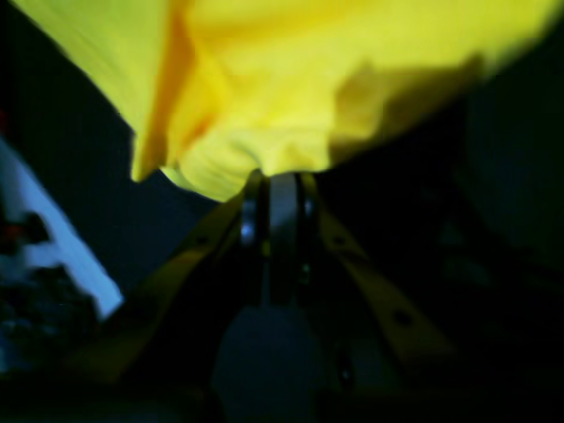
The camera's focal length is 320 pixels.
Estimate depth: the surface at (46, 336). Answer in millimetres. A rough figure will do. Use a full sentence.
The camera depth at the surface at (46, 336) is 465 mm.
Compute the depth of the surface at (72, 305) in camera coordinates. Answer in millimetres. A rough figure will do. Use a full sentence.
From the look of it, the surface at (72, 305) is 443 mm from the camera.
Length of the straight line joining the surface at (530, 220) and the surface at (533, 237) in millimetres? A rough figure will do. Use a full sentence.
The straight-line distance between the surface at (530, 220) and the surface at (533, 237) is 7 mm.
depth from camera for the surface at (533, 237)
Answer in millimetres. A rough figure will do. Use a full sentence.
The surface at (533, 237) lies at roughly 123 mm from the camera.
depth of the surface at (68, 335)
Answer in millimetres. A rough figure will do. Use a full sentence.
From the look of it, the surface at (68, 335) is 442 mm from the camera.
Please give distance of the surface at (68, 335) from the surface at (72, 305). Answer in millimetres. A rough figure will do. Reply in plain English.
Straight-line distance, the surface at (68, 335) to the surface at (72, 305): 43 mm.
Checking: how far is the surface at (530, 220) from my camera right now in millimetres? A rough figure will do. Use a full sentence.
Seen from the camera, the surface at (530, 220) lies at a depth of 122 mm.
